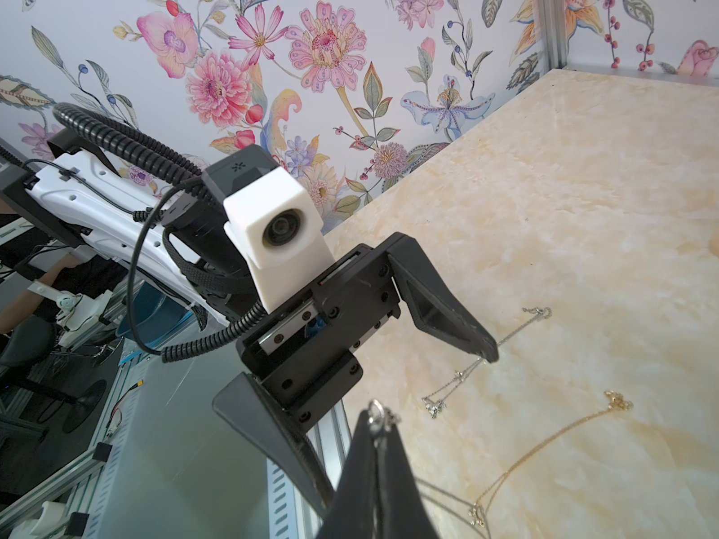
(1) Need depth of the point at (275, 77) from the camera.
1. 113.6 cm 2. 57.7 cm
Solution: 2
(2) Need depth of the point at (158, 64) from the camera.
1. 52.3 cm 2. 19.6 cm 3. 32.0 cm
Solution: 1
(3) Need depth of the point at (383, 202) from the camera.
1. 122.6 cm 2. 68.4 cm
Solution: 2
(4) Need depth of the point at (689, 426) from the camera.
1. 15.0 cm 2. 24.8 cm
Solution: 2
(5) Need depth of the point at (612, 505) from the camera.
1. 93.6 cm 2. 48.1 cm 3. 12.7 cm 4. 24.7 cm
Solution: 4
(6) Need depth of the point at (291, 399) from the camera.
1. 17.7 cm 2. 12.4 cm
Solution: 1
